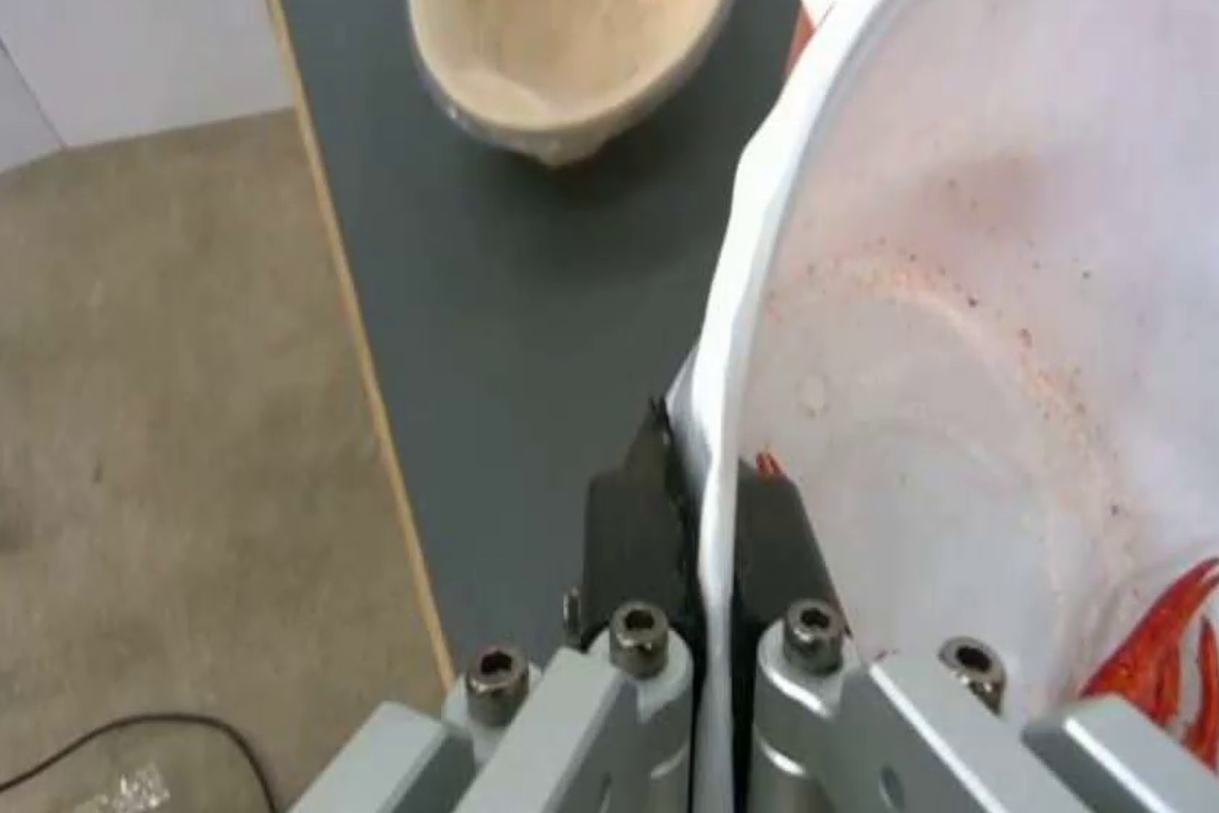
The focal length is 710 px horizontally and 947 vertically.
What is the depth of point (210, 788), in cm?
92.4
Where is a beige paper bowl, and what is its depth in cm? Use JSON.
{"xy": [555, 35], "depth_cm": 39.3}
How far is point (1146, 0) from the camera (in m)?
0.161
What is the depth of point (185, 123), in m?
1.276
